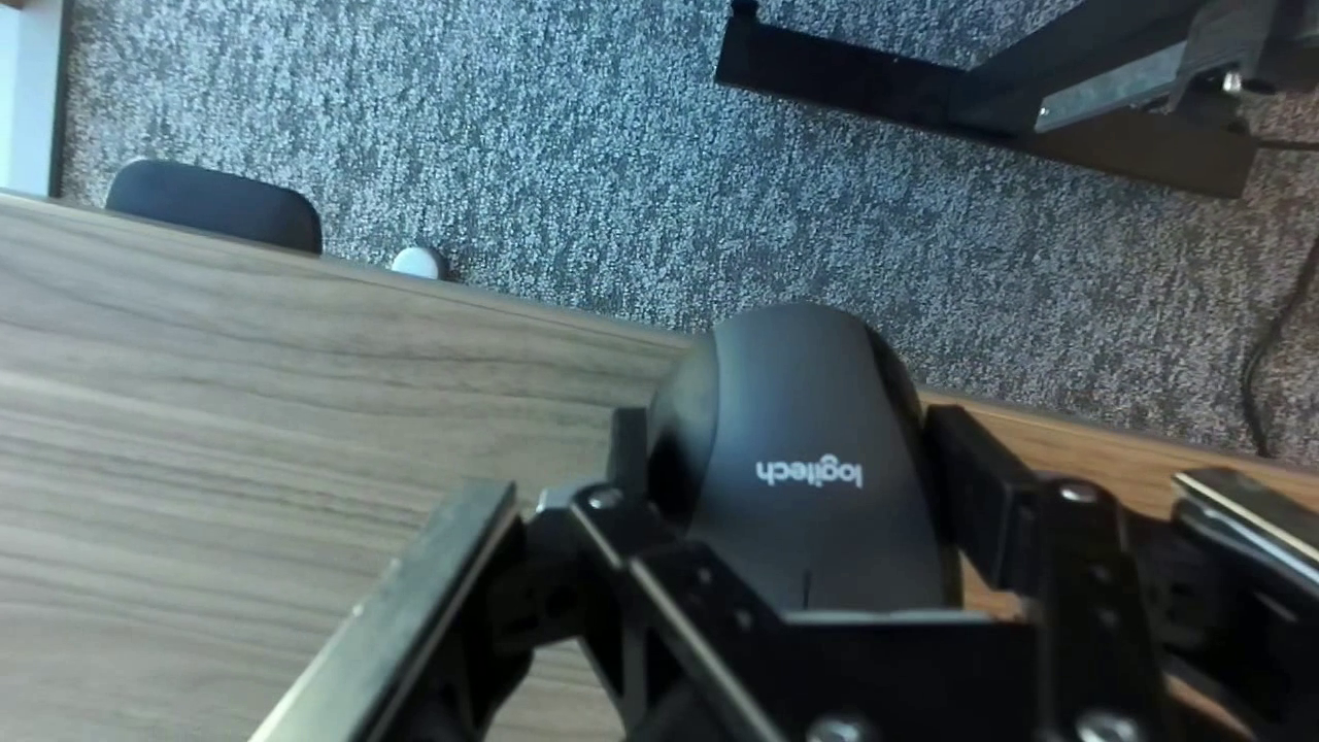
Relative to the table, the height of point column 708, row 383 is 5.3 cm.
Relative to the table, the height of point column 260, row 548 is 0.0 cm.
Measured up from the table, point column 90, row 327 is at 0.0 cm.
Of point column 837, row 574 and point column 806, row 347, point column 837, row 574 is higher.
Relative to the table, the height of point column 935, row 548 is 7.3 cm.
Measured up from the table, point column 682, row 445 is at 5.8 cm.
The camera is 22.1 cm above the table.
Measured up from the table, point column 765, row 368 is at 5.5 cm.
